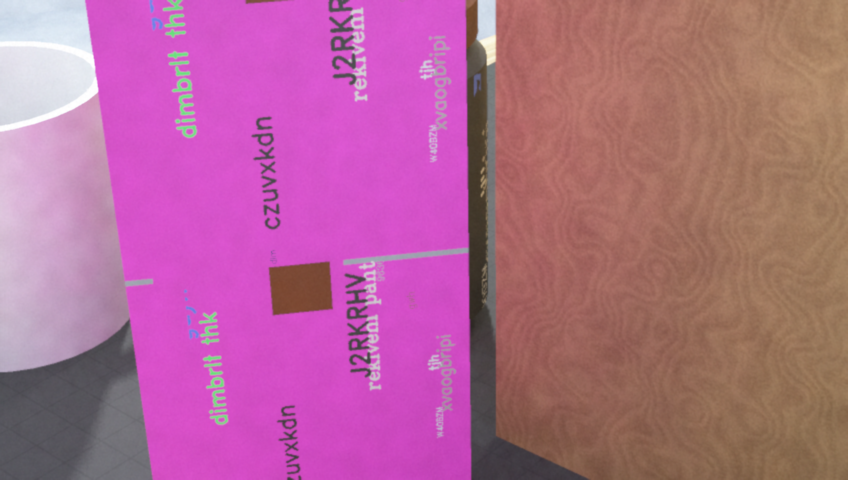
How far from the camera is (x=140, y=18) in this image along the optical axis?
0.25 meters

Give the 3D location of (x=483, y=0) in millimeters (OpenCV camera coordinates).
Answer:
(75, -300, 1822)

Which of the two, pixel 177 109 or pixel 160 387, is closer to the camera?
pixel 177 109

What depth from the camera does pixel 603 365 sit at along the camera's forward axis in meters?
0.35

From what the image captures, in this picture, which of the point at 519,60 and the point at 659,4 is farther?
the point at 519,60

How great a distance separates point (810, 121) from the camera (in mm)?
290

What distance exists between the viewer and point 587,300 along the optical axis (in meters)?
0.35

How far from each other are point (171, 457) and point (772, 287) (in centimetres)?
13.1

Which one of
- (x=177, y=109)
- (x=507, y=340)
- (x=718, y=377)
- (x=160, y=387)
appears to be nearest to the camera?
(x=177, y=109)

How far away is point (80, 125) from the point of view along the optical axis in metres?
0.41

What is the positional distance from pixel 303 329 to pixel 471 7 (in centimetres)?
14.0

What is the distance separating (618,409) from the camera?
1.168 feet

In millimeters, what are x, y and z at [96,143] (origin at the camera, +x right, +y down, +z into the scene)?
(-93, -27, 414)

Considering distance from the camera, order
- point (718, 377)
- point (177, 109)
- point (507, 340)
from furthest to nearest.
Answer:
point (507, 340), point (718, 377), point (177, 109)

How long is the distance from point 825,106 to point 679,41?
0.112 feet

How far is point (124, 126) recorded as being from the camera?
0.26 m

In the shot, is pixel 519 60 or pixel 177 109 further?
pixel 519 60

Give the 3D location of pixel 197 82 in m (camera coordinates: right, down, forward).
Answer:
(-0.040, -0.028, 0.256)

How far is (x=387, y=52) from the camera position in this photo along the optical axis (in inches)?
10.18

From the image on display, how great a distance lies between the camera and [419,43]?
259mm

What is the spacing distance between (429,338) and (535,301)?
0.08 metres

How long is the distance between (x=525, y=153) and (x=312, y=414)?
89mm

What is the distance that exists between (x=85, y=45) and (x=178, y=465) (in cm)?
161.8
